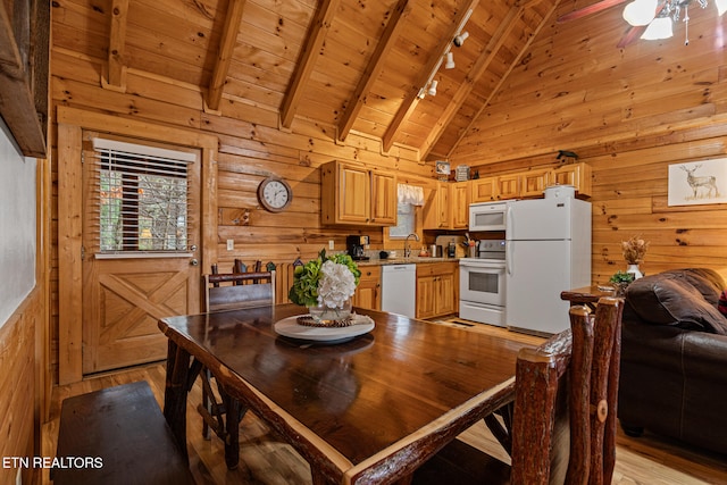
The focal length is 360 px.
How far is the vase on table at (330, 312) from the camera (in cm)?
148.9
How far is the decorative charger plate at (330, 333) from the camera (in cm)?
135.8
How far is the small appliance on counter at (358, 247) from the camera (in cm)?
468.4
